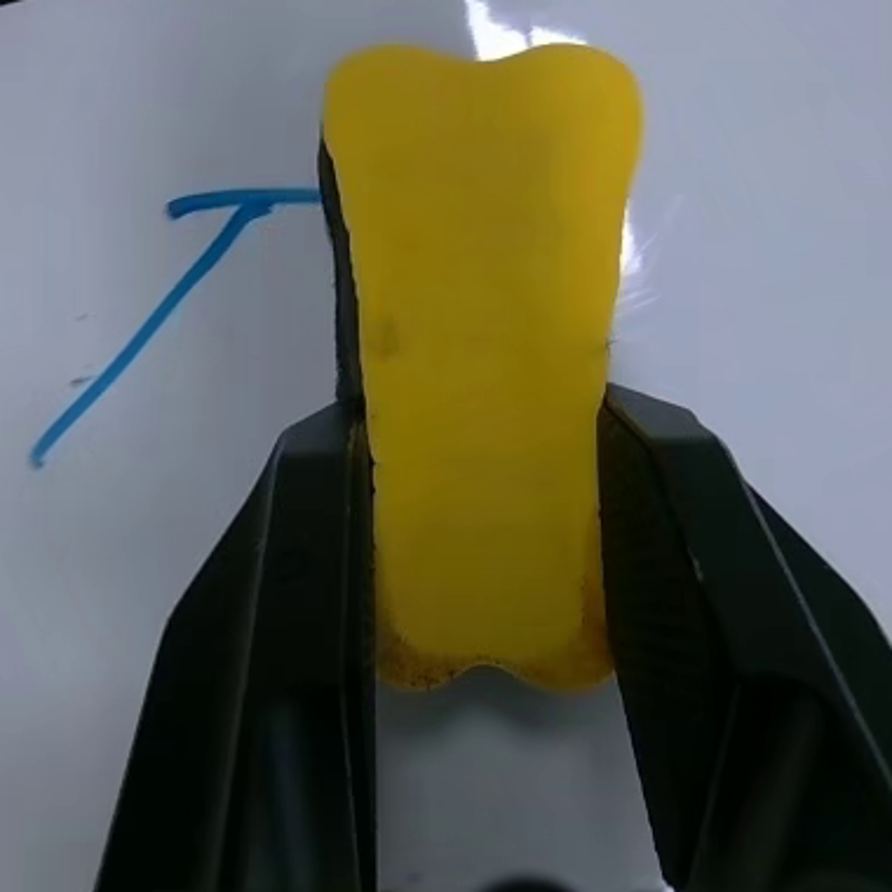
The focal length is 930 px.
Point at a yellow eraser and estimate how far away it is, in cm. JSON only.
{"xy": [480, 393], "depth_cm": 9.2}
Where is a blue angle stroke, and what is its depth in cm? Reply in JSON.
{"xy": [139, 332], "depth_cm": 12.1}
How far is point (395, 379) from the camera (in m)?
0.09
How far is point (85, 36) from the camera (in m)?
0.13
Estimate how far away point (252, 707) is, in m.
0.06
